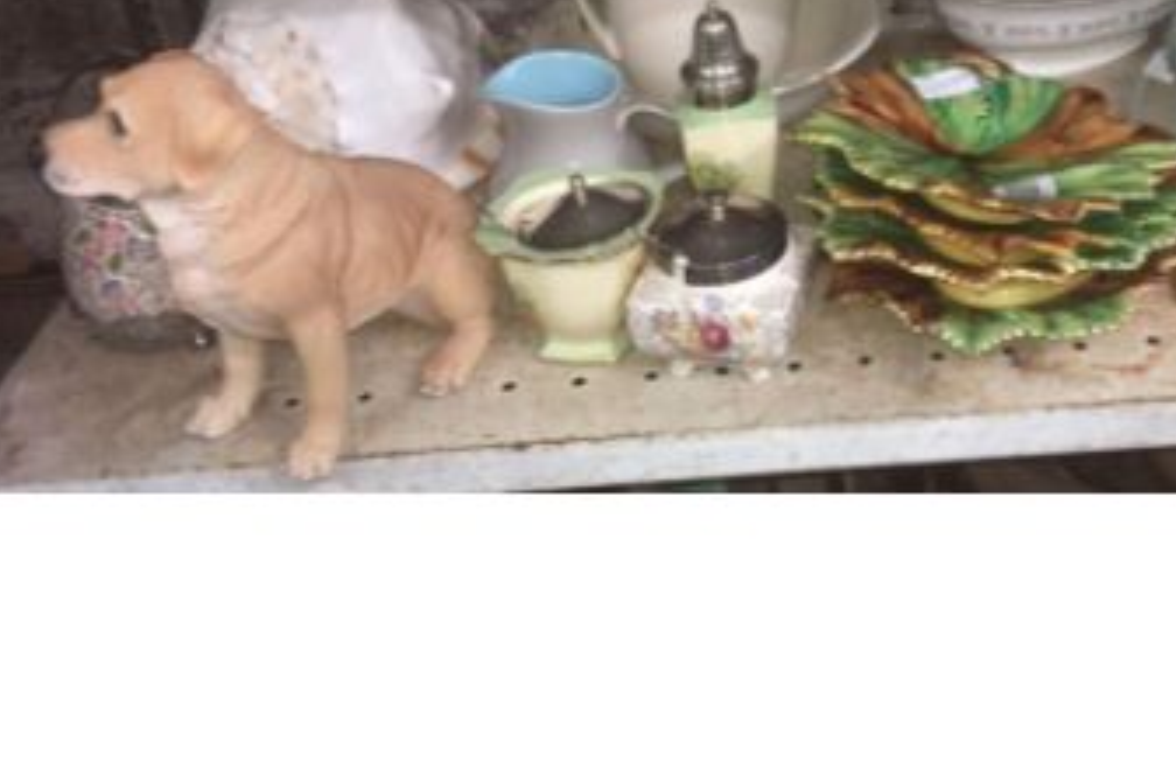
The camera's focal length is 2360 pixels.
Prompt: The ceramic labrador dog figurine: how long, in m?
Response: 0.26

